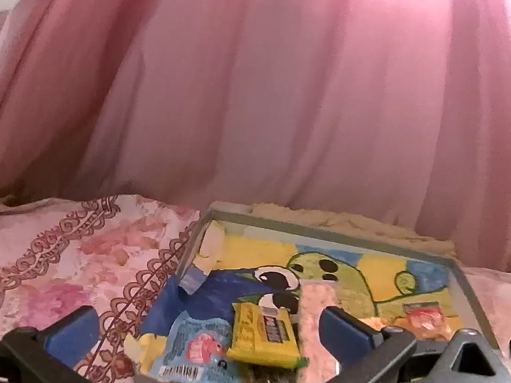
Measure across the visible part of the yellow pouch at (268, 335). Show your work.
True size ≈ 5.1 cm
Opposite edges: (233, 330), (296, 340)
Apparent size = √((296 - 233)² + (340 - 330)²) = 64 px
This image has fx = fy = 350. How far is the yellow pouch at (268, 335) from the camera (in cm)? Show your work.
Depth = focal length · true size / apparent size = 350 · 5.1 / 64 = 27.9 cm
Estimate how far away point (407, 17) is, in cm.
39.9
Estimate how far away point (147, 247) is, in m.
0.388
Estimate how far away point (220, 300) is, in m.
0.343
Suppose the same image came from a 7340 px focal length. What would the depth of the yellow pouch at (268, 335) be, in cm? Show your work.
Depth = focal length · true size / apparent size = 7340 · 5.1 / 64 = 584.9 cm
